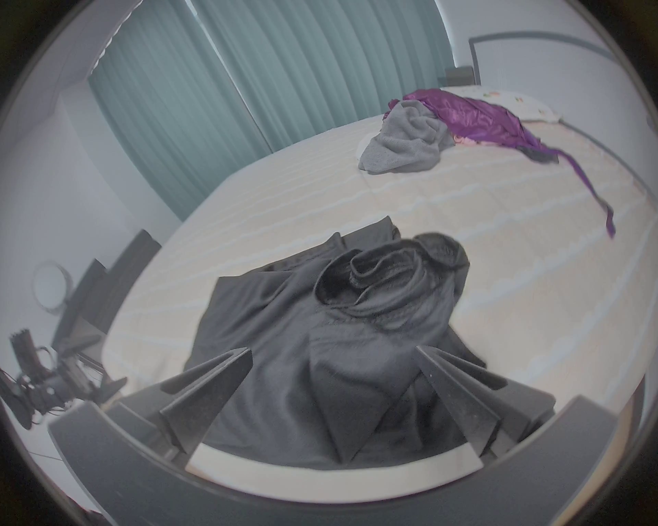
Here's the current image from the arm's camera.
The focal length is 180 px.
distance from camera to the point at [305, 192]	38.5 cm.
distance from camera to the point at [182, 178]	152.1 cm.
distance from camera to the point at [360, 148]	39.7 cm.
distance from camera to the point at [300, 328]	15.3 cm.
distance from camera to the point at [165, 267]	47.0 cm.
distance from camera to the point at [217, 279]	24.7 cm.
